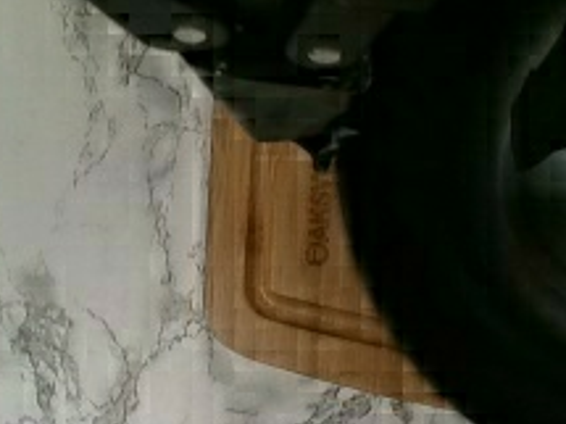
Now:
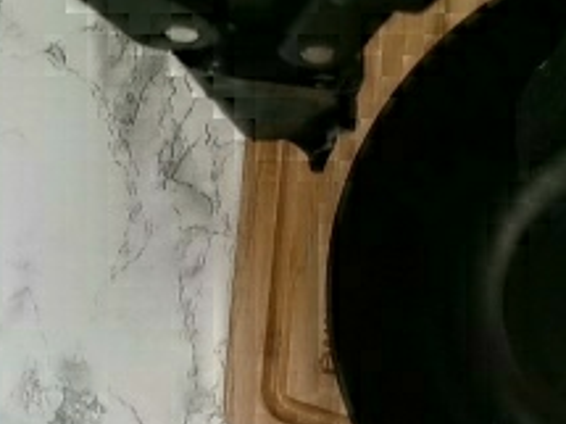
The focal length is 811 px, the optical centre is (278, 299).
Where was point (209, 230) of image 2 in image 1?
[178, 126]
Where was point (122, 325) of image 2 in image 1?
[87, 232]
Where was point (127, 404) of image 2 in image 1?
[97, 315]
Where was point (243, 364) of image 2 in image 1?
[223, 261]
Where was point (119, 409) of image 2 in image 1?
[89, 322]
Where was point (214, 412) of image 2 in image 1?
[191, 318]
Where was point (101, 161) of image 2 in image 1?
[57, 59]
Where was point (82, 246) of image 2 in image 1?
[40, 150]
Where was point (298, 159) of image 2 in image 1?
hidden
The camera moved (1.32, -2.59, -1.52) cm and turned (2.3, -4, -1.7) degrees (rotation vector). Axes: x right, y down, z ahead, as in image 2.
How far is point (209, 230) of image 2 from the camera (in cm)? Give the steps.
In image 1: (178, 126)
Lens distortion: small
Without the rotation = (178, 126) rotated by (-2.3, 4, 1.7) degrees = (240, 159)
Disparity in y = 159 - 230 = -71 px
Pixels from centre = 159 - 299 = -140 px
Depth = (focal length · move down - pixels from centre · move ahead) / disparity = (811 · (-2.59) - (-140) · (-1.52)) / (-71) = (-2100.49 - 212.8) / (-71) = -2313.29 / (-71) = 32.6 cm
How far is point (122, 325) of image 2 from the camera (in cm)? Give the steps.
In image 1: (87, 232)
Lens distortion: small
Without the rotation = (87, 232) rotated by (-2.3, 4, 1.7) degrees = (148, 261)
Disparity in y = 261 - 325 = -64 px
Pixels from centre = 261 - 299 = -38 px
Depth = (focal length · move down - pixels from centre · move ahead) / disparity = (811 · (-2.59) - (-38) · (-1.52)) / (-64) = (-2100.49 - 57.76) / (-64) = -2158.25 / (-64) = 33.7 cm
